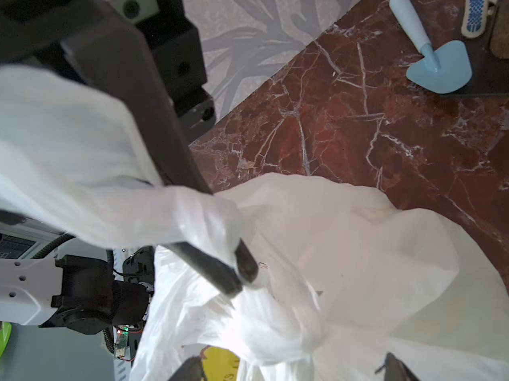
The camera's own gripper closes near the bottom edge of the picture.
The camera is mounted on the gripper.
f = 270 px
- Is the blue trowel right of the gripper or left of it?
A. right
B. left
- A. right
- Which vertical way does the arm shift, in its camera's picture, to aim straight at the blue trowel?
A. down
B. up
- B. up
- Give me the range from the camera to the blue trowel.
A. 0.202m
B. 0.113m
C. 0.362m
D. 0.063m
- C. 0.362m
